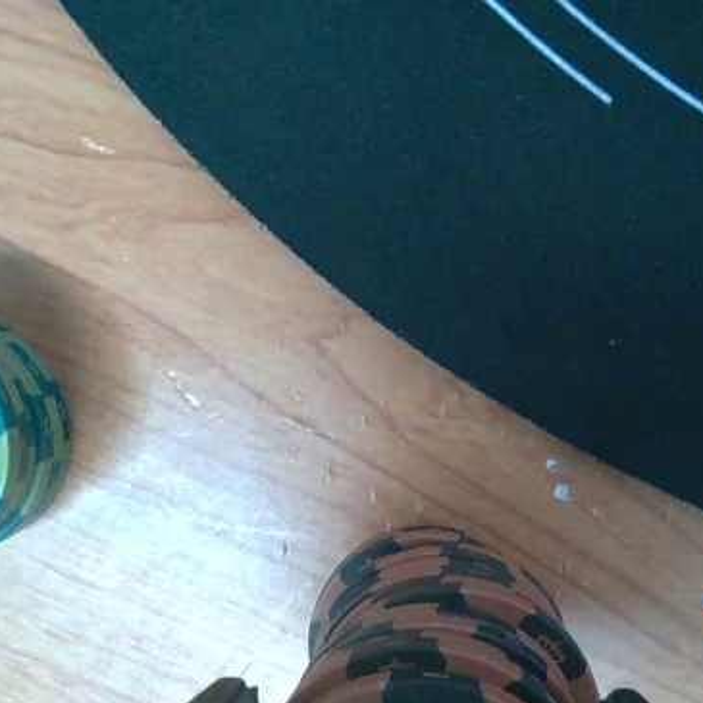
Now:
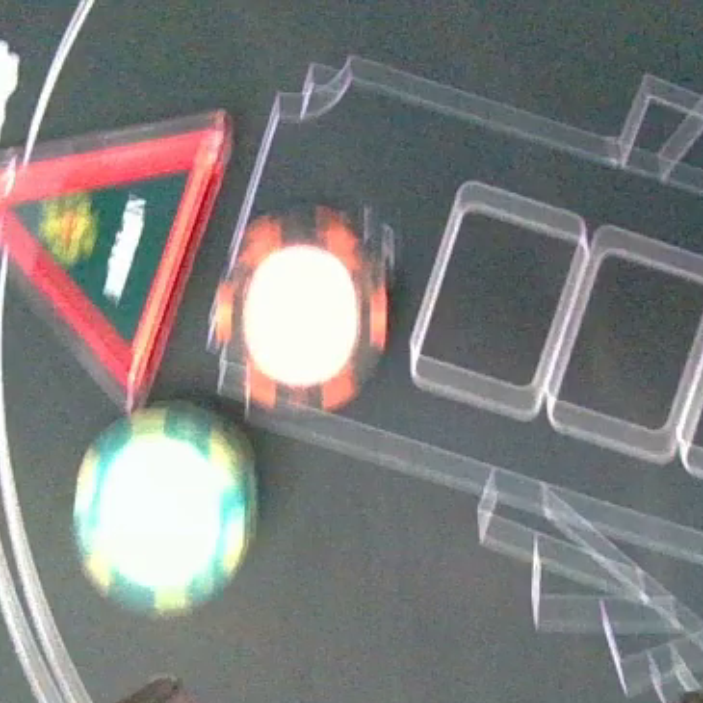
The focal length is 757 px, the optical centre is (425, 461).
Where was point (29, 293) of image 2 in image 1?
out of view
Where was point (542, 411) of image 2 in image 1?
out of view
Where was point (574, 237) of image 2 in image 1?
out of view
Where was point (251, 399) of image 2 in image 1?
out of view
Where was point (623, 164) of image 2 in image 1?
out of view
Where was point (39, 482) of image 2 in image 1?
out of view
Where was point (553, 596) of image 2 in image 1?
out of view
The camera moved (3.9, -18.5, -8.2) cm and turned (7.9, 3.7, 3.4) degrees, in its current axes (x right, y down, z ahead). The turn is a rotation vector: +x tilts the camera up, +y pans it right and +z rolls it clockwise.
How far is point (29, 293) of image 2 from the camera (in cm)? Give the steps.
In image 1: out of view, so can't triangulate
Depth ≈ 18.7 cm
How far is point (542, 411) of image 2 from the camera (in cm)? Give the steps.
In image 1: out of view, so can't triangulate
Depth ≈ 18.8 cm
